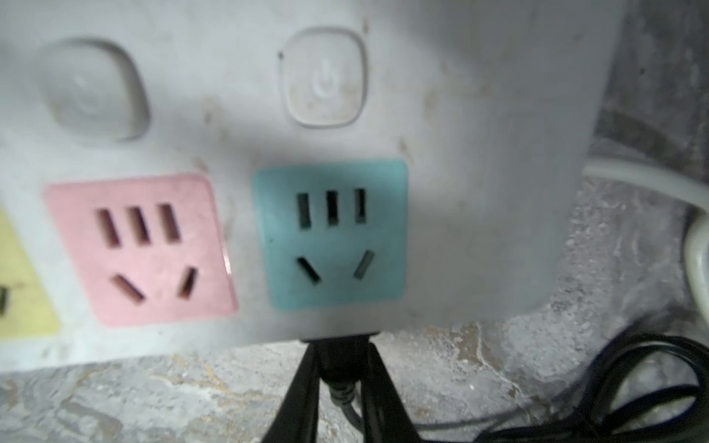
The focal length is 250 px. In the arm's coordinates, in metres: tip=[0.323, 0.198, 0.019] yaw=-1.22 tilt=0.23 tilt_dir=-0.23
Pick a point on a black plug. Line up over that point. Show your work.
Black plug: pixel (339, 364)
Going straight down, the gripper lands at: (345, 358)
Error right in the image ≈ -0.003 m
Error up in the image ≈ 0.012 m, after correcting for the viewing angle (in raw pixels, the point is below the landing spot)
Image right, in the arm's axes = (cos(yaw), sin(yaw)) = (cos(-1.22), sin(-1.22)) = (0.344, -0.939)
Image up, in the arm's axes = (-sin(yaw), cos(yaw)) = (0.939, 0.344)
Move = error right × image right + error up × image up = -0.003 × (0.344, -0.939) + 0.012 × (0.939, 0.344) = (0.010, 0.007) m
Target = tip + move = (0.323, 0.198) + (0.010, 0.007) = (0.333, 0.205) m
Distance to move = √(0.010² + 0.007²) = 0.012 m
Lined up to begin with (within 0.02 m)? 0.012 < 0.02, so yes
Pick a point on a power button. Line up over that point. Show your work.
Power button: pixel (321, 76)
Going straight down, the gripper lands at: (345, 358)
Error right in the image ≈ -0.008 m
Error up in the image ≈ 0.087 m
Image right, in the arm's axes = (cos(yaw), sin(yaw)) = (cos(-1.22), sin(-1.22)) = (0.344, -0.939)
Image up, in the arm's axes = (-sin(yaw), cos(yaw)) = (0.939, 0.344)
Move = error right × image right + error up × image up = -0.008 × (0.344, -0.939) + 0.087 × (0.939, 0.344) = (0.079, 0.037) m
Target = tip + move = (0.323, 0.198) + (0.079, 0.037) = (0.402, 0.235) m
Distance to move = √(0.079² + 0.037²) = 0.087 m
Lined up to begin with (within 0.02 m)? 0.087 ≥ 0.02, so no
